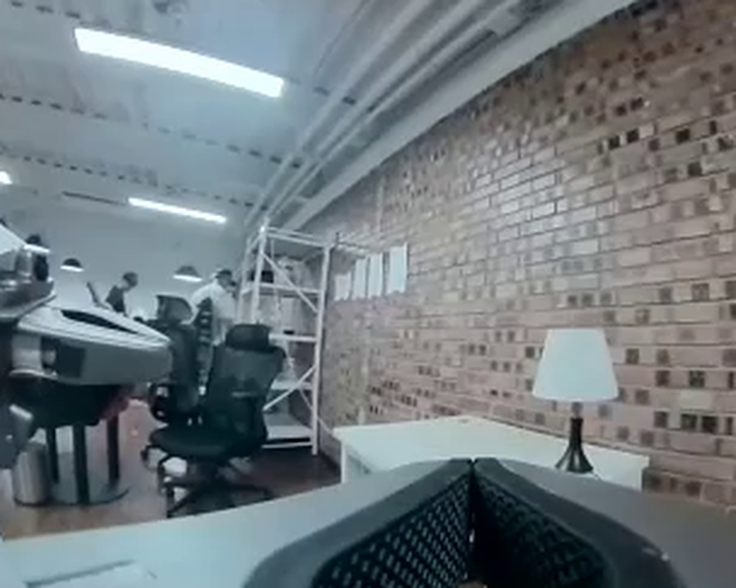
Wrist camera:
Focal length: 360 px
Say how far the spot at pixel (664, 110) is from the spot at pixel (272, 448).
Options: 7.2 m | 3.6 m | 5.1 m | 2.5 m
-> 3.6 m
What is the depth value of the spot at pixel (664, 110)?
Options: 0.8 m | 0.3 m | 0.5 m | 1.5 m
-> 0.8 m
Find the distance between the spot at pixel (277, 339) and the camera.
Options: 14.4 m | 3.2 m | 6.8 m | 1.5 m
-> 3.2 m
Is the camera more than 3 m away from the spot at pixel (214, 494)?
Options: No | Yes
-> No
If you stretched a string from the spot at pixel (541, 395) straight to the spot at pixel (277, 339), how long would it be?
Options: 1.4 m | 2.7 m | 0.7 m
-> 2.7 m
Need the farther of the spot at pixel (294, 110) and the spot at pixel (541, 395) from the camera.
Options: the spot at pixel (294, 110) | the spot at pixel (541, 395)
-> the spot at pixel (294, 110)
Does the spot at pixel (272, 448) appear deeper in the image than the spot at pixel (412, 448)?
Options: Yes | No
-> Yes
